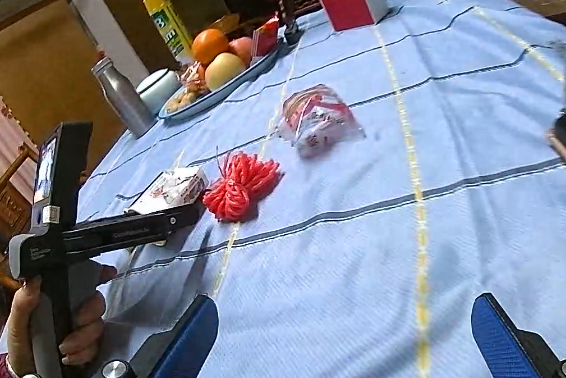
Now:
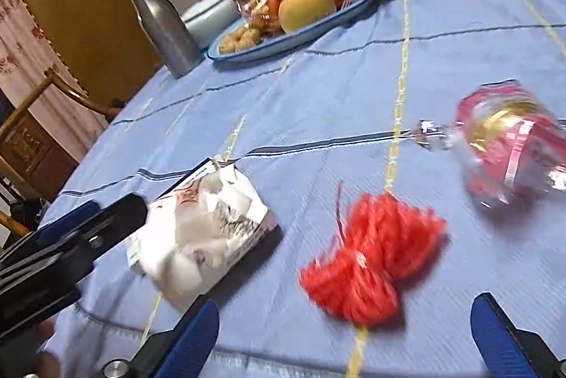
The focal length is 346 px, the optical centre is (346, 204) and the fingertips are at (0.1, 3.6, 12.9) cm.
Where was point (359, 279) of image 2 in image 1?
[228, 189]
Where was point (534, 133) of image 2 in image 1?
[314, 105]
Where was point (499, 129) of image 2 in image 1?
[297, 108]
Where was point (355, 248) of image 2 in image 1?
[227, 177]
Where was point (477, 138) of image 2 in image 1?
[289, 116]
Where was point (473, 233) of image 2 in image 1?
[295, 167]
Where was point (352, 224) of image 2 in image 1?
[226, 168]
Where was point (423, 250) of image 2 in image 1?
[264, 177]
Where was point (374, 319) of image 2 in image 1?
[238, 209]
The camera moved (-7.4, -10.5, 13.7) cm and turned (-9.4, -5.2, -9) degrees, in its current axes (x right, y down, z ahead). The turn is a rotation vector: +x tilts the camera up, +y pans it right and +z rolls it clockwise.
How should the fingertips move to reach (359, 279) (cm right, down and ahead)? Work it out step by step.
Match in image 1: (228, 189)
Lens distortion: small
With the camera's turn undone = (228, 189) rotated by (9.4, 5.2, 9) degrees = (268, 117)
Disparity in y = 117 - 279 = -162 px
Pixels from centre = 117 - 204 = -87 px
Depth = (focal length · move down - pixels from centre · move ahead) / disparity = (346 · (-10.5) - (-87) · 13.7) / (-162) = (-3633 - (-1191.9)) / (-162) = -2441.1 / (-162) = 15.1 cm
Right of the camera = (x - centre x) · depth / focal length = (359 - 346) · 15.1 / 346 = 0.6 cm
Down from the camera = (y - centre y) · depth / focal length = (279 - 204) · 15.1 / 346 = 3.3 cm
From the fingertips = (right, down, depth) - fingertips = (0.6, 3.3, 15.1) - (0.1, 3.6, 12.9) = (0.5, -0.3, 2.2) cm
Between the fingers? no
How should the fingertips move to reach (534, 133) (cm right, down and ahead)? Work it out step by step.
Match in image 1: (314, 105)
Lens distortion: too large to triangulate
Depth by eye ≈ 14.2 cm
Right of the camera ≈ 8.8 cm
Down from the camera ≈ -3.3 cm
From the fingertips = (right, down, depth) - fingertips = (8.8, -3.3, 14.2) - (0.1, 3.6, 12.9) = (8.7, -6.9, 1.3) cm
Between the fingers? no
